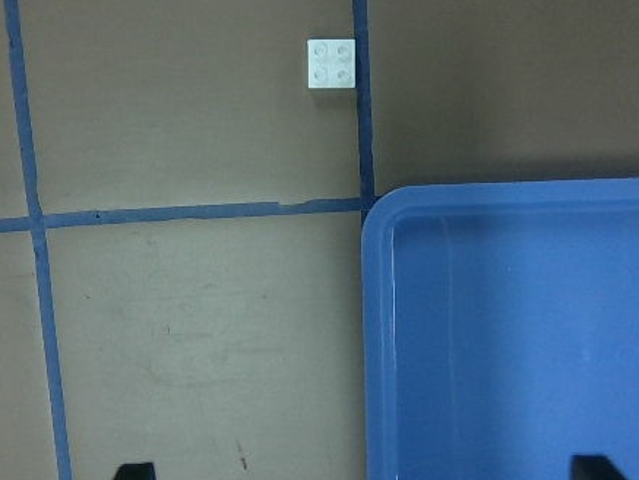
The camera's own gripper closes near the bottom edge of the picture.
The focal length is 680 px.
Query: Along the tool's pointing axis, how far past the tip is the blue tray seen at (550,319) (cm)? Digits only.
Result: 33.6
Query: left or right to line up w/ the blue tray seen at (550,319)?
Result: right
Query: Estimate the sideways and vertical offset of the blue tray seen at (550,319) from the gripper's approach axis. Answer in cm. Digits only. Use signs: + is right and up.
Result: (16.5, -4.6)
